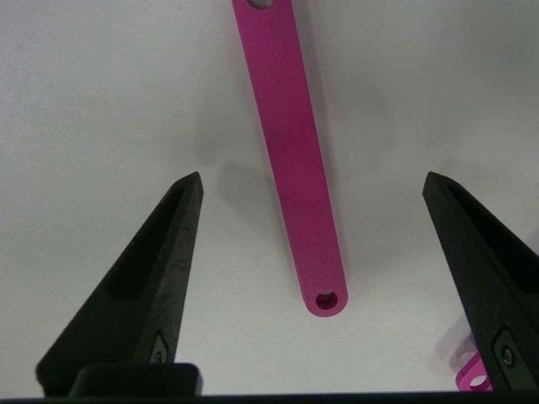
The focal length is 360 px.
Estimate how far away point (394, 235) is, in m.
0.15
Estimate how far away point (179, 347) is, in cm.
15.7
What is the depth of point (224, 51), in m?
0.12
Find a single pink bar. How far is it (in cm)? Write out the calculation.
Location: (292, 157)
Opposite edges: (269, 160), (320, 149)
Span in the image = √((320 - 269)² + (160 - 149)²) = 52 px
True span ≈ 1.8 cm
Depth = focal length · true span / span in the image = 360 · 1.8 / 52 = 12.5 cm
